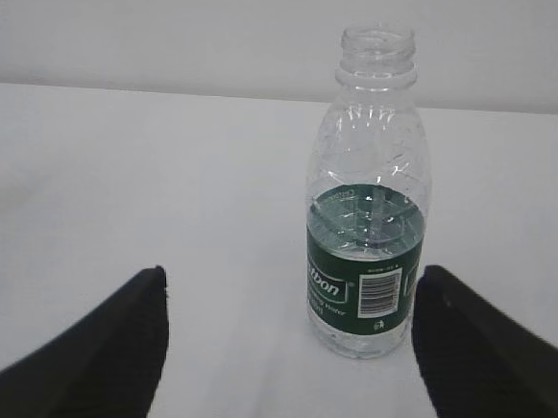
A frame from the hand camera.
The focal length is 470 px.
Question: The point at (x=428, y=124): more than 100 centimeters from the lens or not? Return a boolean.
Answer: false

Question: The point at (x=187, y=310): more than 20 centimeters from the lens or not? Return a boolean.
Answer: true

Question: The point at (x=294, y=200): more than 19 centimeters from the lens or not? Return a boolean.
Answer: true

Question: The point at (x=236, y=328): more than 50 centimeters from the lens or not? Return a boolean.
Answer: false

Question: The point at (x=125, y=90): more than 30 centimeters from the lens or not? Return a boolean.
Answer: true

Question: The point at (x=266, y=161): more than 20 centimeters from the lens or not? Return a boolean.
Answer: true

